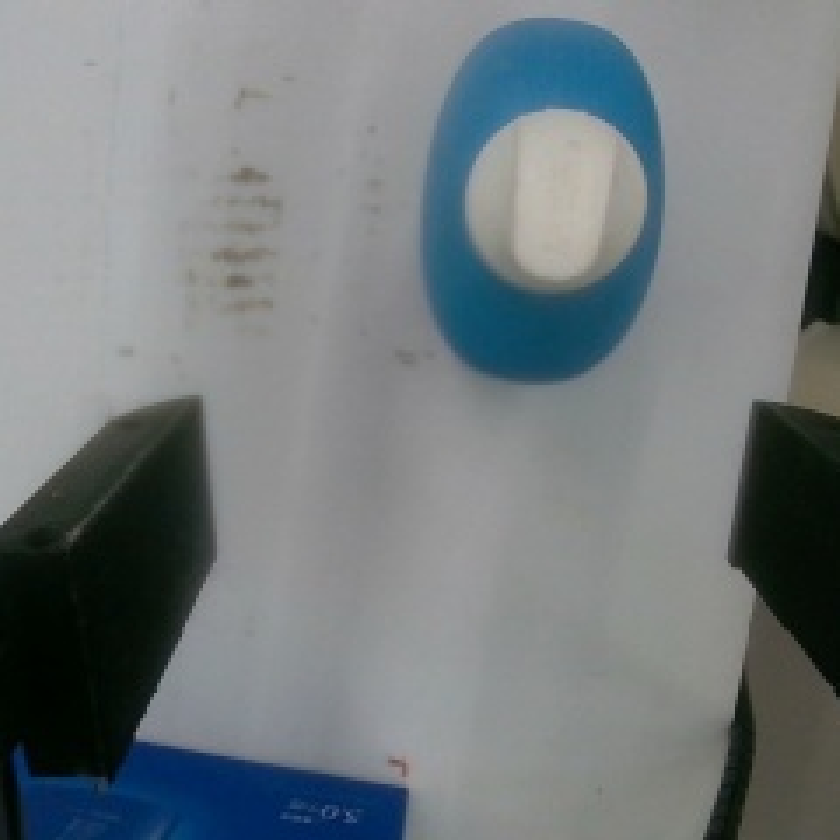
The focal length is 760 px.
Looking at the picture, what's the actual width of the white cap, in millimetres?

32 millimeters

